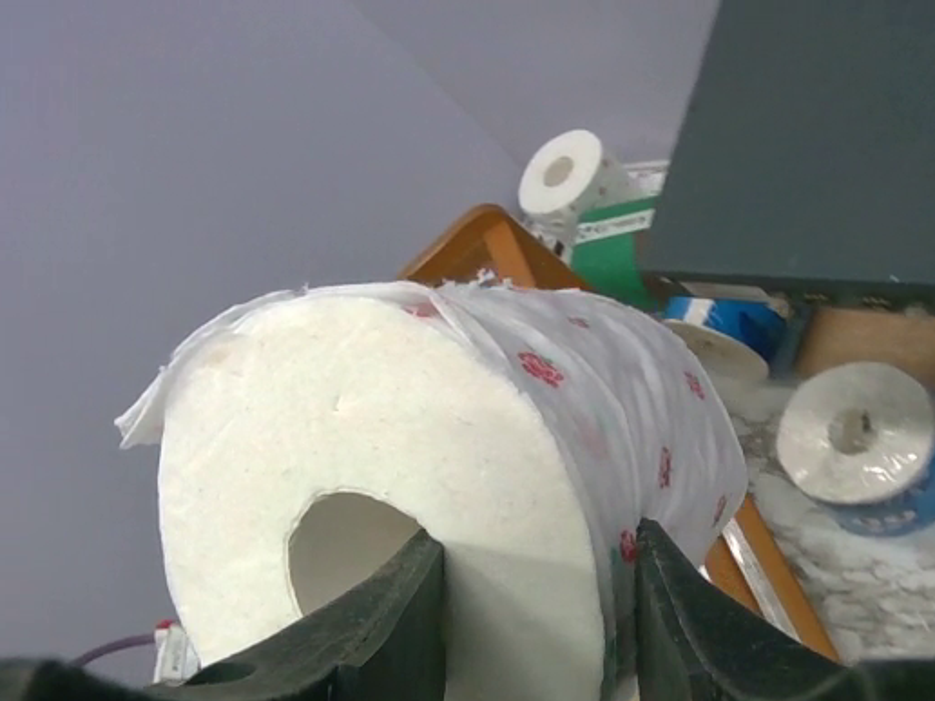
Prompt: Any idea how wide the white flower-printed paper towel roll at pixel (573, 176) is, in m? Digits only.
Response: 0.115

